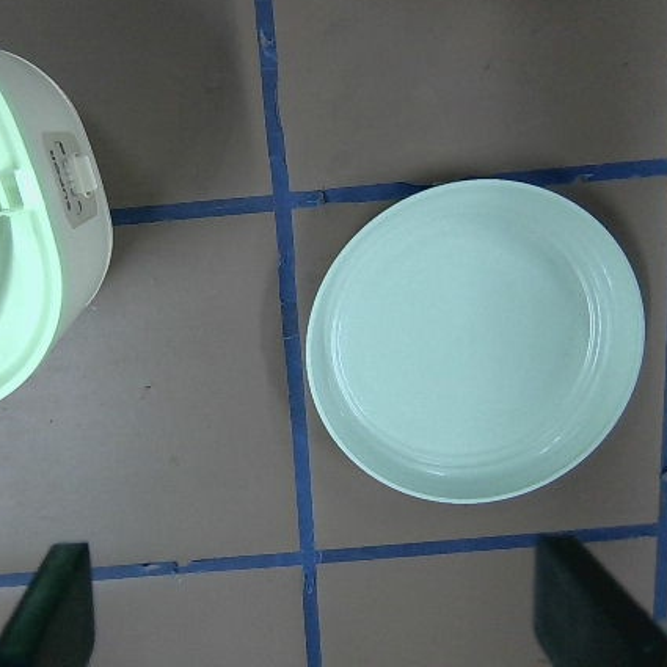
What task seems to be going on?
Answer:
Possibly picking up or moving tableware
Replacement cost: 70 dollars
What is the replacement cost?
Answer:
The replacement cost is 70 dollars.
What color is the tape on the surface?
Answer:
The tape is blue.
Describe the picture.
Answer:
A round, pale green plate sits on a grey surface marked with a grid of tape, with part of a white and light green container at the left and dark gripper tips at the bottom corners.
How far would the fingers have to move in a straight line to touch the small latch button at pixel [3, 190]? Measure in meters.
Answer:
0.170
